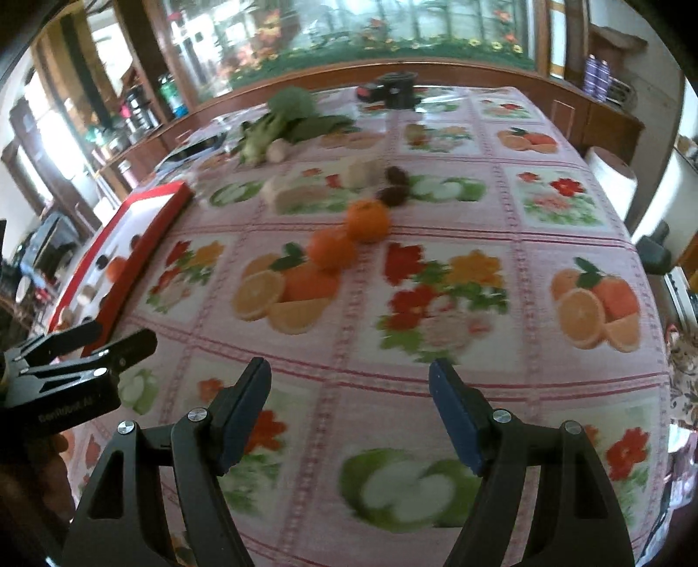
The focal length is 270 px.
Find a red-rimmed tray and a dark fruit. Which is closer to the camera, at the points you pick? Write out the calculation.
Red-rimmed tray: at (153, 209), depth ≈ 34.2 cm
Dark fruit: at (393, 196), depth ≈ 22.1 cm
Depths: 22.1 < 34.2
Closer to the camera: dark fruit
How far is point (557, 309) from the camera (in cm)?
14.0
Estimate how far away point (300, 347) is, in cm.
17.2
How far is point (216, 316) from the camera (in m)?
0.198
